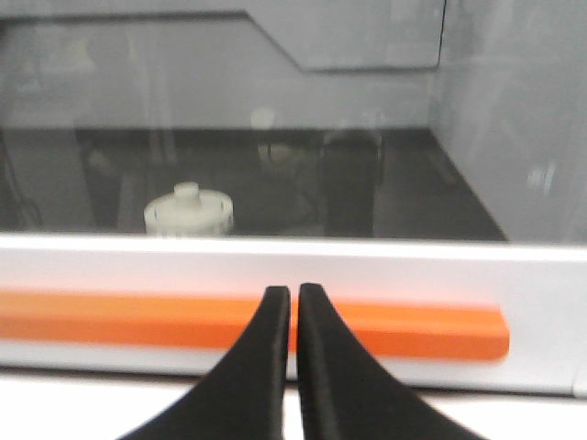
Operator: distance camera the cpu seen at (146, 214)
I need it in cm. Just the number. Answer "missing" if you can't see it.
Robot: missing
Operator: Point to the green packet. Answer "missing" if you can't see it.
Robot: missing
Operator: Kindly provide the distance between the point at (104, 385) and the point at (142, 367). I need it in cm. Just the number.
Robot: 2.7
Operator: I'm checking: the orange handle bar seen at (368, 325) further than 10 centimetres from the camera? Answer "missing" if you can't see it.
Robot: Yes
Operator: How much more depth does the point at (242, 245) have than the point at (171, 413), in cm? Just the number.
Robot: 20.0
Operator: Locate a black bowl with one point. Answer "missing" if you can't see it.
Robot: missing
